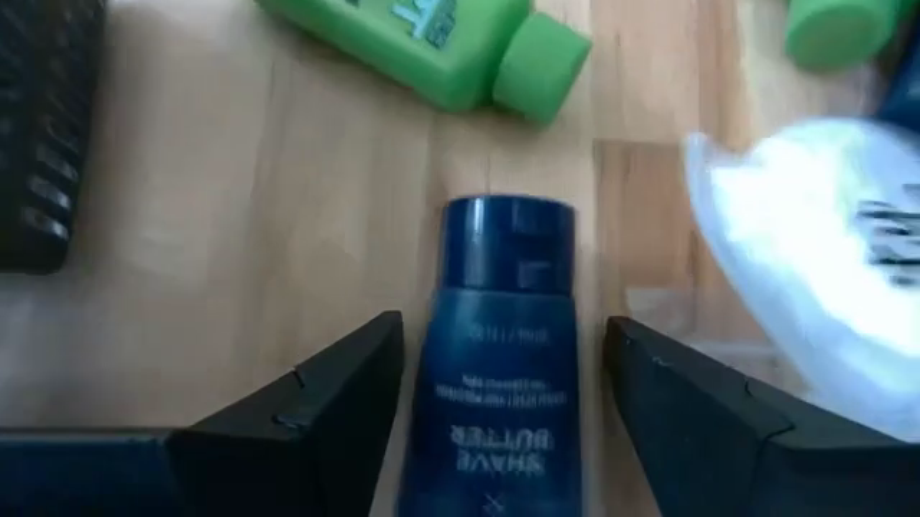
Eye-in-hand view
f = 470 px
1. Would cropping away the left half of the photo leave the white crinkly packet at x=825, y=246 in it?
yes
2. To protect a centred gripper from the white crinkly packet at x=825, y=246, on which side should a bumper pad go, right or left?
right
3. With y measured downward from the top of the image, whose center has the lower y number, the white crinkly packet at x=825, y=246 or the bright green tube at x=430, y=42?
the bright green tube
